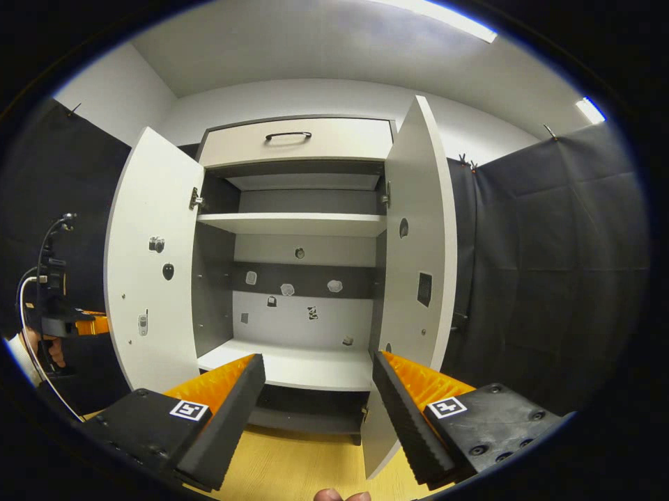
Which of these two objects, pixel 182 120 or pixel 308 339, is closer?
pixel 308 339

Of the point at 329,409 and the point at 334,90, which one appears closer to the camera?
the point at 329,409

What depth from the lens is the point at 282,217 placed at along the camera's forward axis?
450 millimetres

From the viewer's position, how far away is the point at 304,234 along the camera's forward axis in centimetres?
67.0

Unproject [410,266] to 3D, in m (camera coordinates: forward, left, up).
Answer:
(0.284, -0.101, -0.024)

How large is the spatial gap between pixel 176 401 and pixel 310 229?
53.0 centimetres

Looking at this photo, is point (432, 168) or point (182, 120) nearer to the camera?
point (432, 168)

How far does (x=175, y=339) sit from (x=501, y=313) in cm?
110.0

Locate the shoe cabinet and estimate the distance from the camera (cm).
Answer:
(295,142), 45.2 cm

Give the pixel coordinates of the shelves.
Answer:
(291, 224)

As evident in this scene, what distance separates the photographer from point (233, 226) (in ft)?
1.81

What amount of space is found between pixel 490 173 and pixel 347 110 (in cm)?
87.1

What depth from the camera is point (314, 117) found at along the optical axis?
0.47 metres

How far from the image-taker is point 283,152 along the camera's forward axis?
1.461ft

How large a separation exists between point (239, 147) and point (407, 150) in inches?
14.77

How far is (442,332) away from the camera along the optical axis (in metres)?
0.17

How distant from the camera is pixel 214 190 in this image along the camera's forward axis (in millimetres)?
538

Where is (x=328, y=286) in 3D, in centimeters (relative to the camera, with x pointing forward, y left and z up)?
(68.1, 1.7, -12.6)

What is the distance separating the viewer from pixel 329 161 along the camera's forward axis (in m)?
0.46
